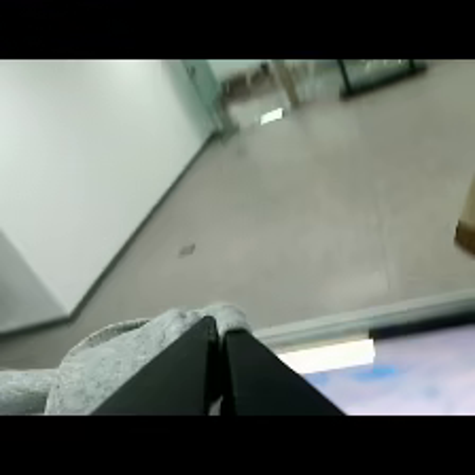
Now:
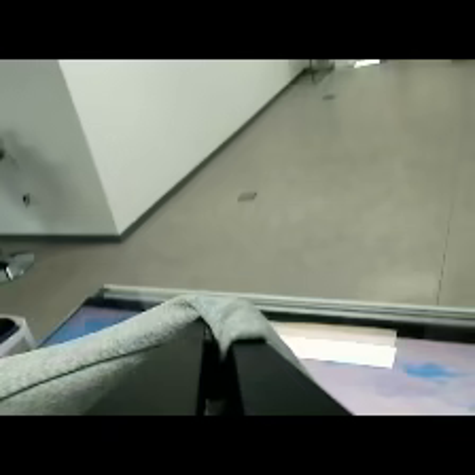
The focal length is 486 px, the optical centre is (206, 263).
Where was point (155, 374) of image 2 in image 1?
on the gripper
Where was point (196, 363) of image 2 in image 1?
on the gripper
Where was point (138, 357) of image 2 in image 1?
moved
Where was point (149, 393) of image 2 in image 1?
on the gripper
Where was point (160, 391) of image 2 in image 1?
on the gripper
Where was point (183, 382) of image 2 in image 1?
on the gripper
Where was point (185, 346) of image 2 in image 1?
on the gripper
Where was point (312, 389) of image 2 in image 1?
on the gripper
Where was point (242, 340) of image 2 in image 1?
on the gripper
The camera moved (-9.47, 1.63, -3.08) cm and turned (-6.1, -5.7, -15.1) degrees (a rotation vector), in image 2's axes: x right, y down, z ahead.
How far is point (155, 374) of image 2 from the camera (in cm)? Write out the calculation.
Match in image 1: it moves with the camera, so can't triangulate
Depth by eye ≈ 11.5 cm
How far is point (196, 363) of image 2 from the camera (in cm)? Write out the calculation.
Match in image 1: it moves with the camera, so can't triangulate
Depth by eye ≈ 12.4 cm
